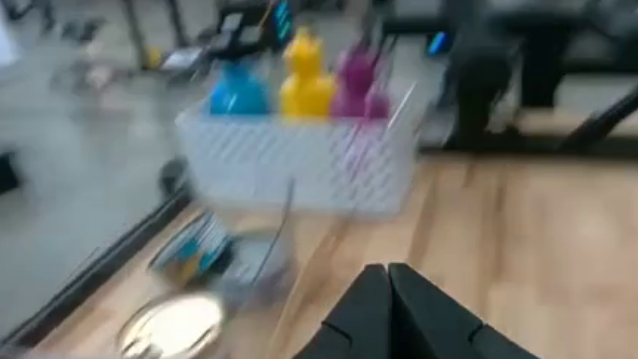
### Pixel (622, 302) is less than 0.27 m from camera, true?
no

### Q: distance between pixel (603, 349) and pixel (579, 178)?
29.9 cm

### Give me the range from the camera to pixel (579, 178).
60.8 cm

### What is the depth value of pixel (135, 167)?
302.7 cm

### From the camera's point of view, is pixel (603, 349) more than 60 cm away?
no

